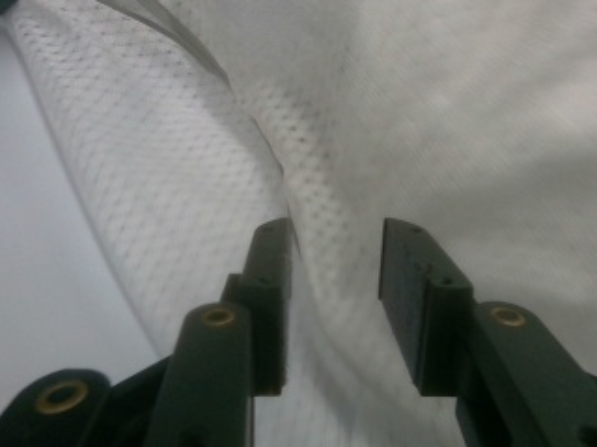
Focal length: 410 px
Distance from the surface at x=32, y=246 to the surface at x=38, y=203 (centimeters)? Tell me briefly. The 3D distance between the surface at x=38, y=203 and the surface at x=32, y=246 comes to 2.0 cm.
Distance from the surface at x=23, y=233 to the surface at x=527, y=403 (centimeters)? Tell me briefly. The 3D distance between the surface at x=527, y=403 and the surface at x=23, y=233 comes to 19.2 cm.
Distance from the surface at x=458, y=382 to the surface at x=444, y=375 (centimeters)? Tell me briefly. The 3D distance between the surface at x=444, y=375 and the surface at x=458, y=382 comes to 0.3 cm.
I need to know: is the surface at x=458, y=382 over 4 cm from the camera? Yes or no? yes
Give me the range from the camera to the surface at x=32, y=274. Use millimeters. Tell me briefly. From the lens, the surface at x=32, y=274 is about 167 mm away.
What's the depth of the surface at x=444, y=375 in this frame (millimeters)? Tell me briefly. In camera coordinates, the surface at x=444, y=375 has a depth of 77 mm.
